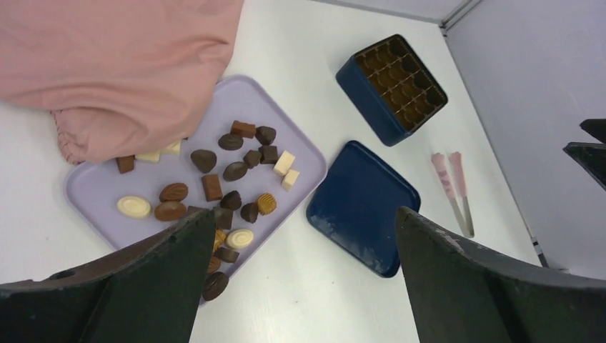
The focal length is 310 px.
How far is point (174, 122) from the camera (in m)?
0.37
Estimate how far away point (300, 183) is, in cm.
48.7
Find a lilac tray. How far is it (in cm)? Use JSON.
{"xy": [97, 186], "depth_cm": 36.3}
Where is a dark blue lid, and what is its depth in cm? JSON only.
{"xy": [362, 192], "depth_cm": 53.7}
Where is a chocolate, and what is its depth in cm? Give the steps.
Pixel: (203, 156)
Edges: (195, 150), (212, 167)
Span in the image = √((212 - 195)² + (167 - 150)²) = 24 px
Actual span ≈ 3.2 cm
Distance from the camera = focal length · actual span / span in the image = 310 · 3.2 / 24 = 41.3 cm
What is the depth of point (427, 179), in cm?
62.4
